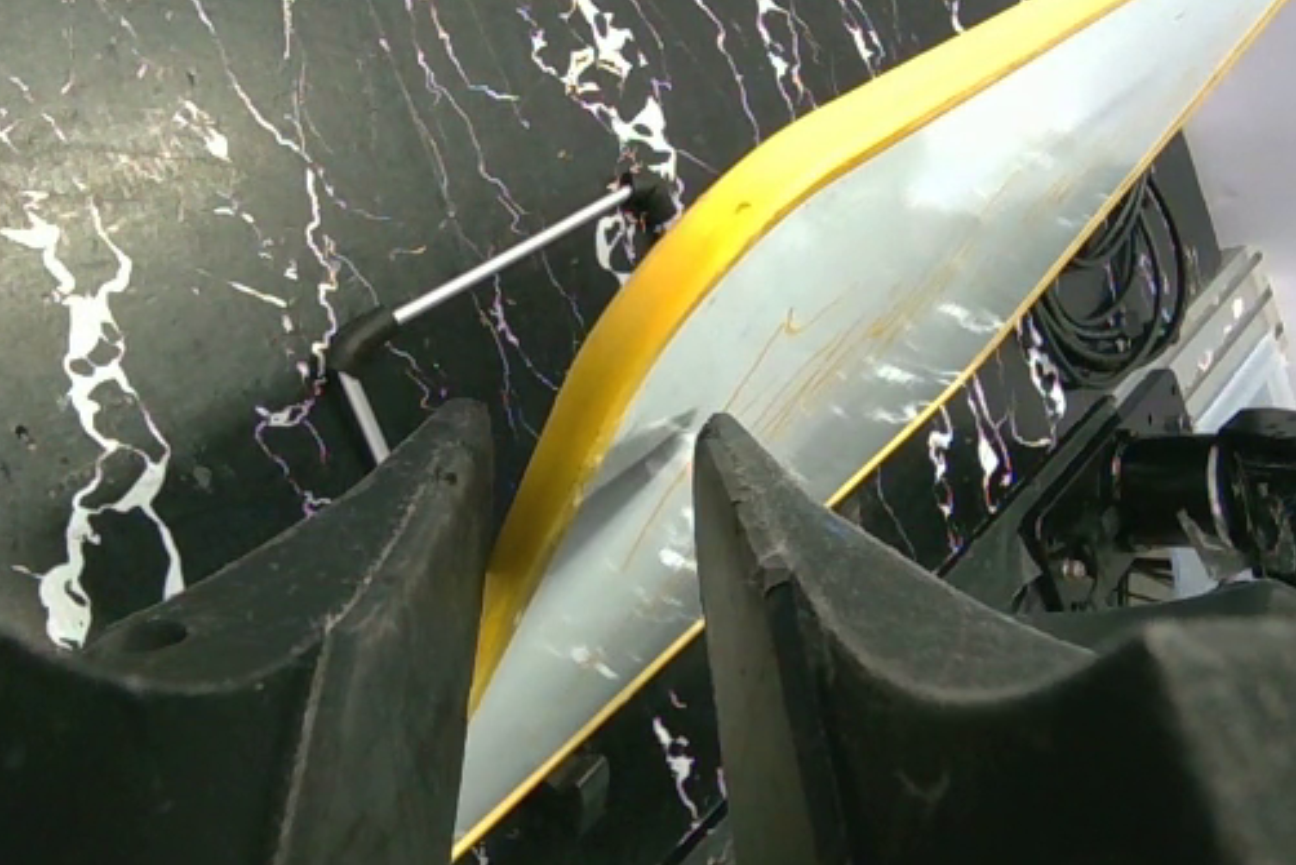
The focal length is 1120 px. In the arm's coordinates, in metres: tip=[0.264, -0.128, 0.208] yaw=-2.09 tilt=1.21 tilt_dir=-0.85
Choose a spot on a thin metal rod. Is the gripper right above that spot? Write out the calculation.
Thin metal rod: pixel (613, 200)
Where the gripper would land: (114, 468)
Offset right in the picture ≈ 0.171 m
Offset up in the picture ≈ 0.106 m
Picture right, in the arm's axes = (cos(yaw), sin(yaw)) = (cos(-2.09), sin(-2.09)) = (-0.496, -0.868)
Picture up, in the arm's axes = (-sin(yaw), cos(yaw)) = (0.868, -0.496)
Move = offset right · picture right + offset up · picture up = 0.171 · (-0.496, -0.868) + 0.106 · (0.868, -0.496) = (0.007, -0.201) m
New position = tip + move = (0.264, -0.128) + (0.007, -0.201) = (0.271, -0.329) m
Length of the move = √(0.007² + (-0.201)²) = 0.201 m
Lined up (within 0.02 m)? 0.201 ≥ 0.02, so no
